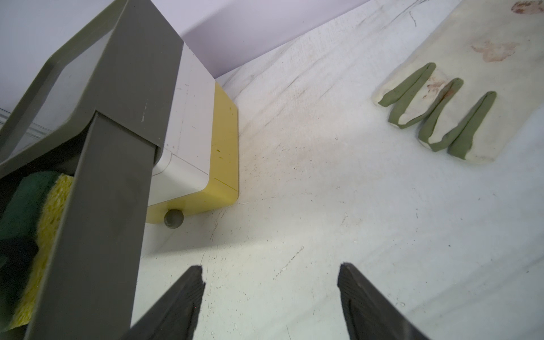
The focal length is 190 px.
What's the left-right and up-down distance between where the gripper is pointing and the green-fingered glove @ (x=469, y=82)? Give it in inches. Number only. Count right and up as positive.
[9.4, 2.7]
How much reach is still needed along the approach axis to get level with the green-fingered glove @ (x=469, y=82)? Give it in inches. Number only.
7.3
